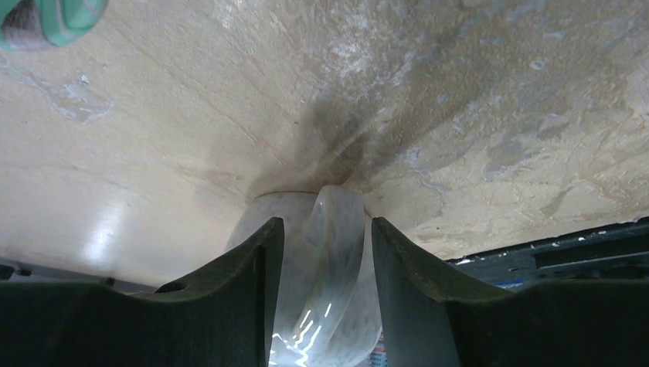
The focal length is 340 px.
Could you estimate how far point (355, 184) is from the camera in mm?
164

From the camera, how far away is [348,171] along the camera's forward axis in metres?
0.155

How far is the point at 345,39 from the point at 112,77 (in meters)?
0.082

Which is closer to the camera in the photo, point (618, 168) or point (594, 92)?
point (594, 92)

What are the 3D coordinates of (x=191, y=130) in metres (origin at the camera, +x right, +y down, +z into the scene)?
(-0.055, -0.022, 0.139)

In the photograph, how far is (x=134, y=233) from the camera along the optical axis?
30.1cm

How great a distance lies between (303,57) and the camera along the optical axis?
0.098 m

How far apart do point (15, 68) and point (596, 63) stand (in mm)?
182

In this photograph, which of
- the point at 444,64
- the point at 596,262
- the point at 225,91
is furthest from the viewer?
the point at 596,262

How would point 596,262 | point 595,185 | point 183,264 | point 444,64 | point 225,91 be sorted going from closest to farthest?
point 444,64 → point 225,91 → point 595,185 → point 596,262 → point 183,264

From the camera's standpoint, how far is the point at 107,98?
0.127 m

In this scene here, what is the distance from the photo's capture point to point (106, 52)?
10.6 cm

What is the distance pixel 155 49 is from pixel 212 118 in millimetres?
33

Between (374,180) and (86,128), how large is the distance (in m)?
0.131

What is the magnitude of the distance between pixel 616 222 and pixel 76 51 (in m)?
0.244

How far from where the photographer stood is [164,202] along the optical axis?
0.220 m

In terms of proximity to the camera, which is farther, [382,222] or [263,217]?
[263,217]

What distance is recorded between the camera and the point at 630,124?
0.343 feet

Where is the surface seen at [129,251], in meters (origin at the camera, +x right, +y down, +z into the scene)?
(-0.217, 0.076, 0.374)

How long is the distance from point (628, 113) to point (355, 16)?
9.0cm

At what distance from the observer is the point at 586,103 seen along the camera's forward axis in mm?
99

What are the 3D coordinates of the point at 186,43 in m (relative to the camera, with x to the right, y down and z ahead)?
(-0.040, -0.041, 0.099)
